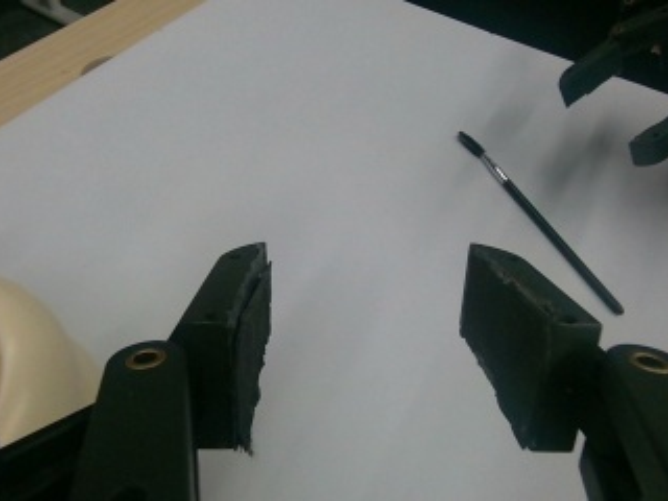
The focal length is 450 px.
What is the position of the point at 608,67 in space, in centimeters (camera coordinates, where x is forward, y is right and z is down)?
(28.6, 17.3, -11.5)

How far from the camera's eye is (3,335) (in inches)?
5.09

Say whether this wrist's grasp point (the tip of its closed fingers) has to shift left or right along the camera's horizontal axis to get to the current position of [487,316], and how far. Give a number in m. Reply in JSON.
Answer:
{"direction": "right", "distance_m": 0.022}

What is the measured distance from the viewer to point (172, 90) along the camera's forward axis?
14.00 inches

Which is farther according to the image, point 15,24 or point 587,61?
point 15,24

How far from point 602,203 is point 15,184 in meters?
0.406

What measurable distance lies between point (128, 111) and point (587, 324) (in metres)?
0.349

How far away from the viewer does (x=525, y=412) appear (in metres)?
0.077

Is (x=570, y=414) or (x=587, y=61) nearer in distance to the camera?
(x=570, y=414)

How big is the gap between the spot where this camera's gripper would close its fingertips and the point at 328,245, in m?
0.174

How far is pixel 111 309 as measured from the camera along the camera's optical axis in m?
0.245

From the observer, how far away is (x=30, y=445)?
0.059 metres

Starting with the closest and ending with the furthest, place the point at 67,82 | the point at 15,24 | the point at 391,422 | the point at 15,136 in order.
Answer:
the point at 391,422 → the point at 15,136 → the point at 67,82 → the point at 15,24

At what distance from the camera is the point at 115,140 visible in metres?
0.318

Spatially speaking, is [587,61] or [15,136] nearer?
[587,61]

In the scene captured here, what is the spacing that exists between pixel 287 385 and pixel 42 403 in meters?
0.125

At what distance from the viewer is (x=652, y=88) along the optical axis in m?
0.445

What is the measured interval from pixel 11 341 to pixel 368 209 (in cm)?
21.9

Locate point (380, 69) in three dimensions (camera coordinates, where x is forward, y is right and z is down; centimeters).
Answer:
(40.1, 4.1, -16.0)

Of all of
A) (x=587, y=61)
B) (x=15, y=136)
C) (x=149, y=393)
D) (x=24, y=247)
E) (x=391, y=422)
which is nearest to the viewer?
(x=149, y=393)

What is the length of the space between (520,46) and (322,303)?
0.353 metres

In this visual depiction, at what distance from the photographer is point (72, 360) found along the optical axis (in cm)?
14.1

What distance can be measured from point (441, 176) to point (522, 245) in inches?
2.96

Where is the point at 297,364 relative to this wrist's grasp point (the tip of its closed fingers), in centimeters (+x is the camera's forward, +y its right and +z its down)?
(12.6, -2.7, 5.3)

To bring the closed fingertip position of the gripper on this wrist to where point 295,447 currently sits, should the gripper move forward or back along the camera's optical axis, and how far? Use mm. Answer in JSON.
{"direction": "forward", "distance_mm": 103}

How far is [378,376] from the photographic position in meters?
0.241

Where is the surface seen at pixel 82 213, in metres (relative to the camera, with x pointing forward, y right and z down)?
(0.280, -0.157, -0.023)
